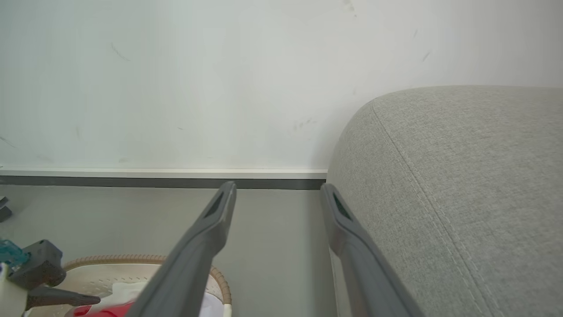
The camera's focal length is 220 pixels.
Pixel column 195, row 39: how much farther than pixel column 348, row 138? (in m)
Around 0.082 meters deeper.
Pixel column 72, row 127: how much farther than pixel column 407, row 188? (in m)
Around 0.334 meters deeper.
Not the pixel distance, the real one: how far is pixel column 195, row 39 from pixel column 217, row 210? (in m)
Roughly 0.415 meters.
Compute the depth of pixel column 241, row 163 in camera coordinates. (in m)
About 0.573 meters from the camera.
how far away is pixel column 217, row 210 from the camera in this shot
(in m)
Roughly 0.087 meters from the viewpoint.
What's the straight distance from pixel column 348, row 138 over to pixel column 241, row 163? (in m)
It comes to 0.337 meters.
